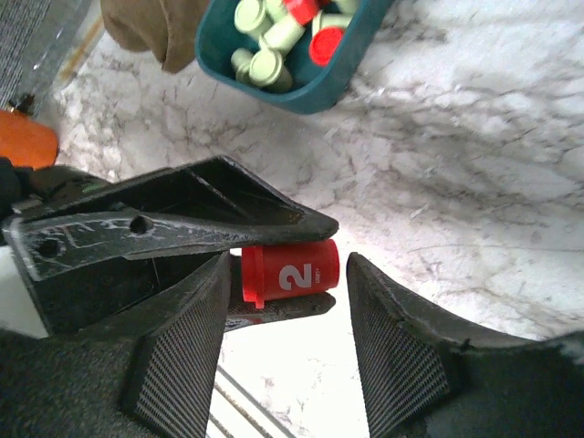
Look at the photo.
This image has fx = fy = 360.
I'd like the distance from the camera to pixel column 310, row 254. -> approximately 158 millimetres
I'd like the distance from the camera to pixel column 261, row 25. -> approximately 365 millimetres
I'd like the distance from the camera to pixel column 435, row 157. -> approximately 310 millimetres
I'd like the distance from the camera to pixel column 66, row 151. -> approximately 535 millimetres
